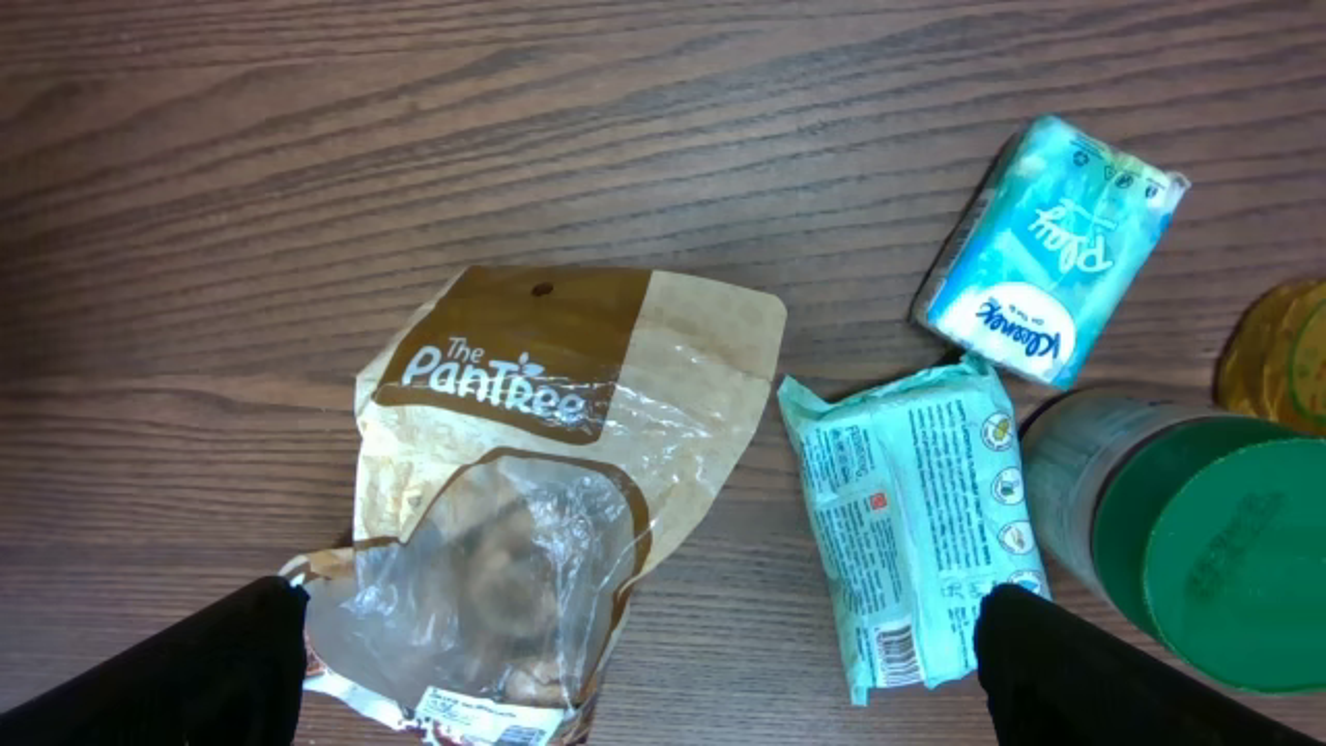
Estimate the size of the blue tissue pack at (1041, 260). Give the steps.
Physical span ≈ 7.4 cm
Endpoints: (984, 356), (1110, 146)
Span in the image = √((1110 − 984)² + (356 − 146)²) = 245 px
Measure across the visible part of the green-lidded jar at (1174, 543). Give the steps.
Physical span ≈ 6.7 cm
Endpoints: (1174, 405), (1174, 651)
Span in the image = 651 − 405 = 246 px
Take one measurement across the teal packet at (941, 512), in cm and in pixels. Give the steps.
Physical span ≈ 6.9 cm
Endpoints: (818, 543), (1023, 493)
Span in the image = √((1023 − 818)² + (543 − 493)²) = 211 px
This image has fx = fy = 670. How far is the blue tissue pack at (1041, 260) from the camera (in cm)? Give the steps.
Distance = focal length × physical span ÷ span in the image = 670 × 7.4 ÷ 245 = 20.2 cm
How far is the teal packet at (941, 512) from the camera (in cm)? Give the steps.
Distance = focal length × physical span ÷ span in the image = 670 × 6.9 ÷ 211 = 21.9 cm
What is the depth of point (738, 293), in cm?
21.1
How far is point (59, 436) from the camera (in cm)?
28.4
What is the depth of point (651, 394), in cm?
20.1
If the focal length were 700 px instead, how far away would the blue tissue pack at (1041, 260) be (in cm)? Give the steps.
Distance = focal length × physical span ÷ span in the image = 700 × 7.4 ÷ 245 = 21.1 cm
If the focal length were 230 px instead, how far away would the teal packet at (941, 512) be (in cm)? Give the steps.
Distance = focal length × physical span ÷ span in the image = 230 × 6.9 ÷ 211 = 7.5 cm
